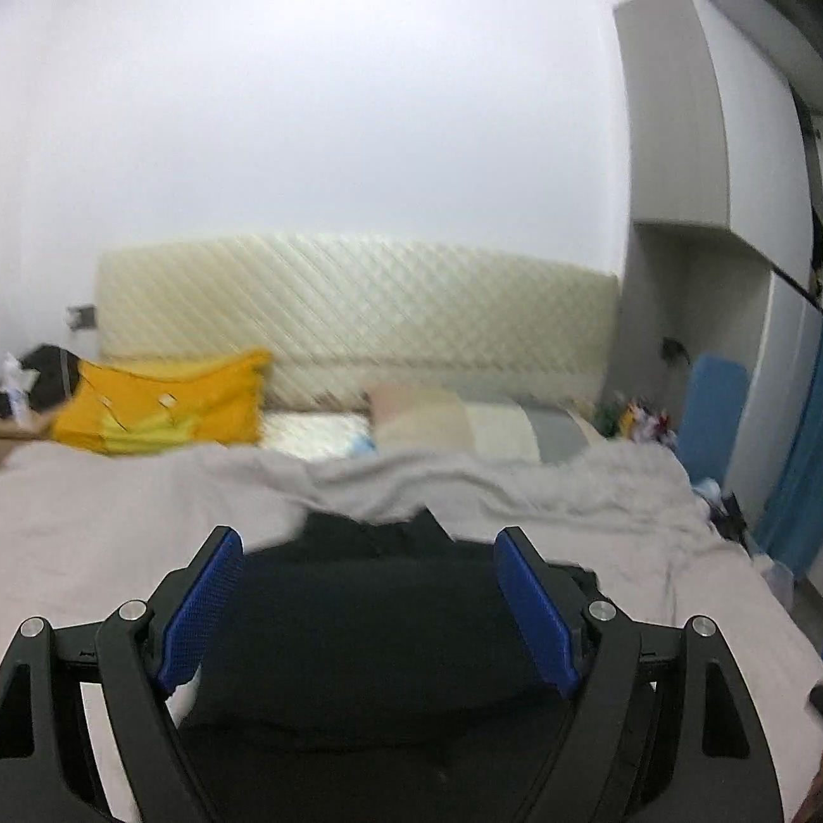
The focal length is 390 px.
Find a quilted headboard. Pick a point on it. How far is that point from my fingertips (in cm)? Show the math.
Where the fingertips would meet: at (365, 529), depth ≈ 13.1 cm
Quilted headboard: at (345, 313), depth ≈ 111.5 cm
Forward = object depth − fingertip depth = 111.5 − 13.1 = 98.4 cm
Right of the fingertips ≈ -5.9 cm
Down from the fingertips ≈ -36.5 cm
Straight-line distance = √(forward² + right² + down²) = √(98.4² + (-5.9)² + (-36.5)²) = 105.1 cm
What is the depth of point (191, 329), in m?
1.088
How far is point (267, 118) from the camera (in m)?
0.917
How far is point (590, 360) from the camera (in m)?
1.198
